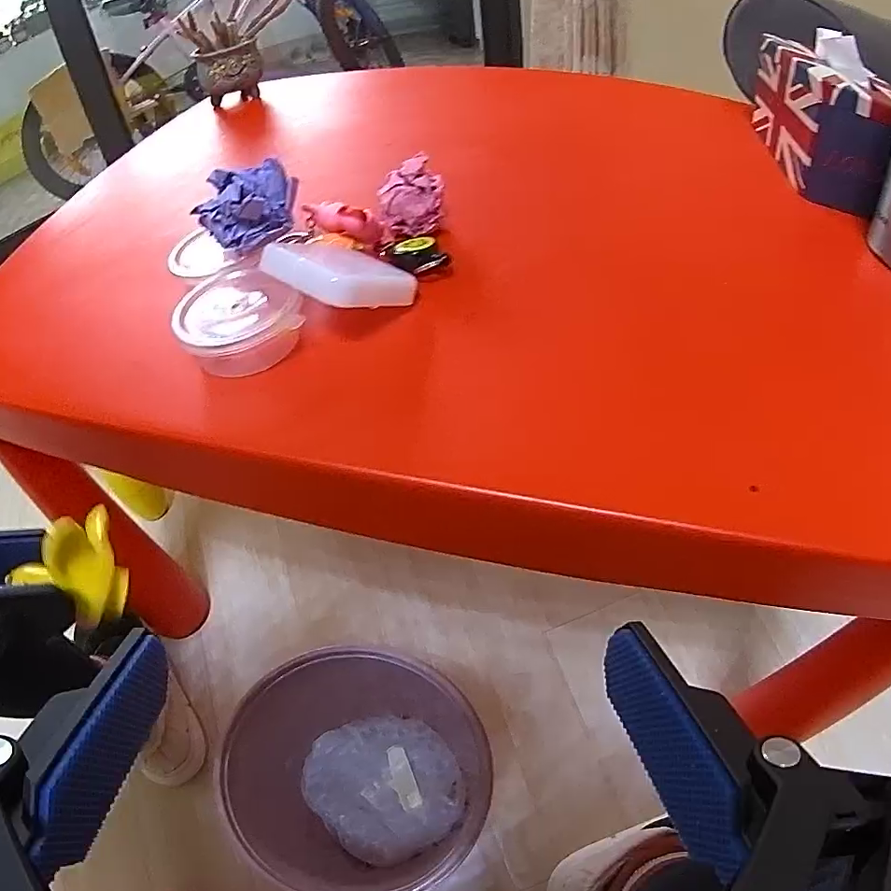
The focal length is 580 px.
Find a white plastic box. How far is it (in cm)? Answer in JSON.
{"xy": [342, 275], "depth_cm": 22.0}
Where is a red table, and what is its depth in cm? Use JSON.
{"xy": [570, 432], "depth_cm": 20.3}
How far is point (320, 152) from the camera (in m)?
0.390
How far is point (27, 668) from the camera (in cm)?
38.2
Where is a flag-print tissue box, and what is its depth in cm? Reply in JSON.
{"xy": [817, 129], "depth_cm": 24.5}
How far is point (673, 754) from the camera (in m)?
0.080
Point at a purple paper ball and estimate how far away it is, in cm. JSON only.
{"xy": [246, 203], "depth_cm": 24.3}
